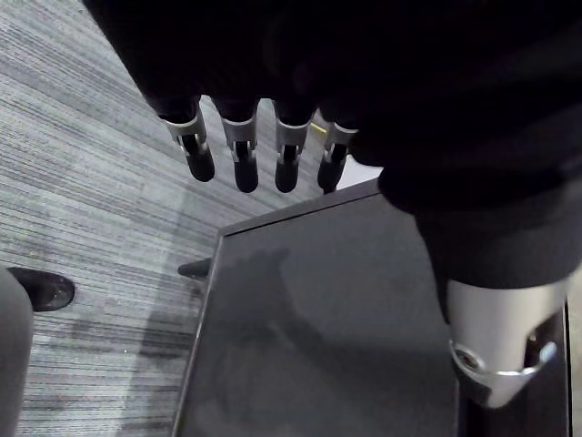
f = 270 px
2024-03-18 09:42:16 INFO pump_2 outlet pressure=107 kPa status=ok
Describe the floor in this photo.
Grey floor with a streaky, striped pattern

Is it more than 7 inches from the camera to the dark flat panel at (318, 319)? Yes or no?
yes

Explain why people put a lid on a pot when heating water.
A lid traps heat and steam, so the water boils sooner and uses less energy.

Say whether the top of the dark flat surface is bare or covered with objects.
The part of it in view is mostly bare.

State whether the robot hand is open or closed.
The hand is open, with its thumb held apart from the fingers.

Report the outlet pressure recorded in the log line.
107 kPa

